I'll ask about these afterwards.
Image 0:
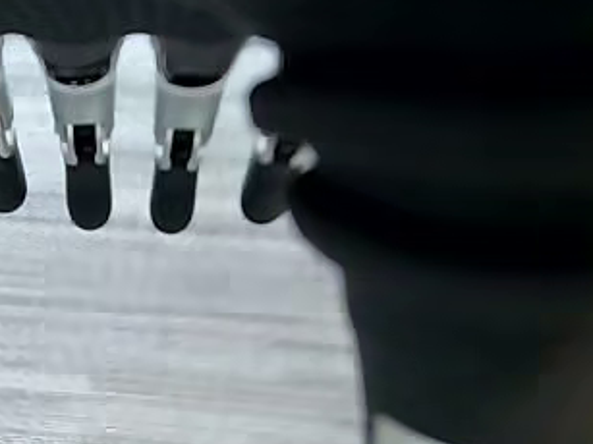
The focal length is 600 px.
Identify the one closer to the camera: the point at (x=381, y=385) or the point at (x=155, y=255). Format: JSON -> {"result": "point at (x=381, y=385)"}
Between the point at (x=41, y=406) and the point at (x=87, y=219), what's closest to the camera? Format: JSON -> {"result": "point at (x=87, y=219)"}
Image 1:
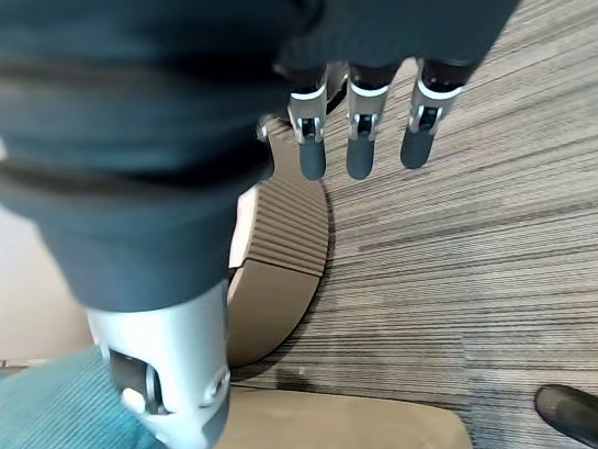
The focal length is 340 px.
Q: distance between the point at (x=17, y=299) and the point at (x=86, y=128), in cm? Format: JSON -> {"result_cm": 102.6}
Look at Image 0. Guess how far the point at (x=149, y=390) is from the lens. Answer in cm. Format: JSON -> {"result_cm": 51.2}
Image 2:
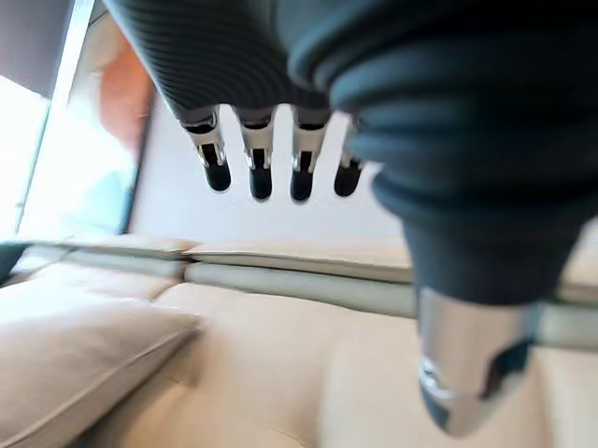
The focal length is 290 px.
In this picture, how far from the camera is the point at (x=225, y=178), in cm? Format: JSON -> {"result_cm": 17.7}
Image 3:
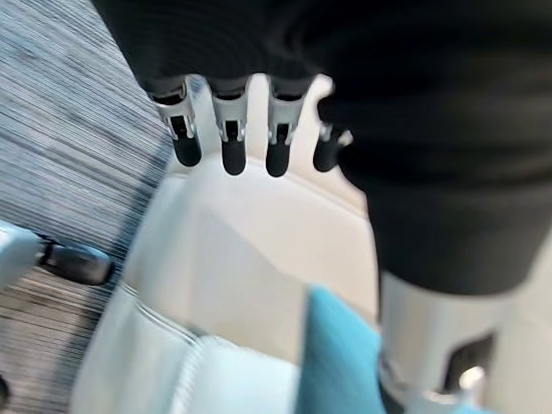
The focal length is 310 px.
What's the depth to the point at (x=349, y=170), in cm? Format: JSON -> {"result_cm": 6.7}
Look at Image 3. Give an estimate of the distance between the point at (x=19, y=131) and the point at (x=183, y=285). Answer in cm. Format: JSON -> {"result_cm": 46.0}
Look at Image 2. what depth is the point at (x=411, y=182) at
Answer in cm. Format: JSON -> {"result_cm": 6.3}
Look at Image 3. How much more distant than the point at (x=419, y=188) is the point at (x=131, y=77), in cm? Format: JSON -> {"result_cm": 58.5}
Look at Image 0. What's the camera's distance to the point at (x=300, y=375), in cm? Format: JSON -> {"result_cm": 55.3}
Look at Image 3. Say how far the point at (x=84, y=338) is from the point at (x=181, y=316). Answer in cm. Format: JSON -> {"result_cm": 39.2}
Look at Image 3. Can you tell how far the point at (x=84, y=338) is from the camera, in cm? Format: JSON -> {"result_cm": 57.5}
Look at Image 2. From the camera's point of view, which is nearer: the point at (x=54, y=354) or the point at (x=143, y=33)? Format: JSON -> {"result": "point at (x=143, y=33)"}
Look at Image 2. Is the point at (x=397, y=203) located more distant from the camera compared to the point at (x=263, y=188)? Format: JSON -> {"result": false}
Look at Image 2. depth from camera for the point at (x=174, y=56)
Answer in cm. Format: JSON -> {"result_cm": 8.3}
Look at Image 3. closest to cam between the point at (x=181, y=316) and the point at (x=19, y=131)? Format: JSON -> {"result": "point at (x=181, y=316)"}
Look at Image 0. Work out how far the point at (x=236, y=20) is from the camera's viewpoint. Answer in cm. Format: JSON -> {"result_cm": 6.6}
